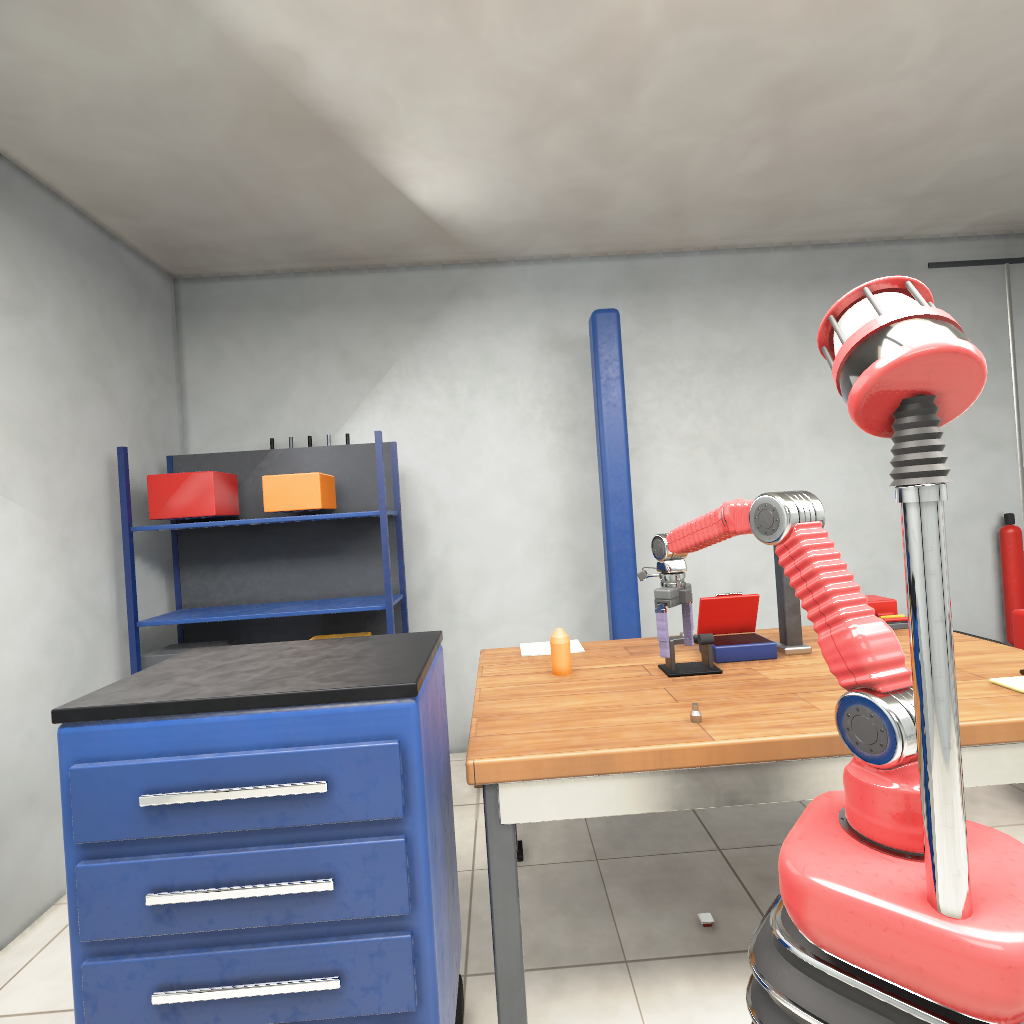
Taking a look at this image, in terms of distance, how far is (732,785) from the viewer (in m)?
1.28

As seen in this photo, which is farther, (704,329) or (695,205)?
(704,329)

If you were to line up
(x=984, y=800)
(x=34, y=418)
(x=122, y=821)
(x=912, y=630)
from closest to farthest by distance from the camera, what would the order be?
(x=912, y=630) < (x=122, y=821) < (x=34, y=418) < (x=984, y=800)

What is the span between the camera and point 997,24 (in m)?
1.83

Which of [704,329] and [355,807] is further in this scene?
[704,329]

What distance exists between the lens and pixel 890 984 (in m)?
0.81

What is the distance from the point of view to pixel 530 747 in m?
1.31

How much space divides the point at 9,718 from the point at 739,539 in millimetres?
3552

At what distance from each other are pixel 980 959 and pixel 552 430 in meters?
2.84

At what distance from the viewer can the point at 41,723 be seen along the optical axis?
7.014ft

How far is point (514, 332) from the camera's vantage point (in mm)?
3301

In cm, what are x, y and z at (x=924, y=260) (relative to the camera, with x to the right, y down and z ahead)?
(255.3, -155.7, 336.8)

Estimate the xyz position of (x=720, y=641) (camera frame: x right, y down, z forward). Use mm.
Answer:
(745, 463, 1944)

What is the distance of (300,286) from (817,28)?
8.943 feet

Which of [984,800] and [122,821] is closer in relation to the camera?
[122,821]

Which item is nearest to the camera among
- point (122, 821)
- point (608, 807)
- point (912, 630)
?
point (912, 630)

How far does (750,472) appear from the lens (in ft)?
10.93

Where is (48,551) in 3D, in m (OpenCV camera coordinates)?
(-1.895, 0.162, 2.225)

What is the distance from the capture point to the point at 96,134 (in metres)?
2.06

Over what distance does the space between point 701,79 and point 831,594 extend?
6.569 feet

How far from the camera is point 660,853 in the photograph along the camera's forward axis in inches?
86.92

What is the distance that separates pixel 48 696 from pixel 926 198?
478.6 centimetres

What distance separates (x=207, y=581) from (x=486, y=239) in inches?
95.10
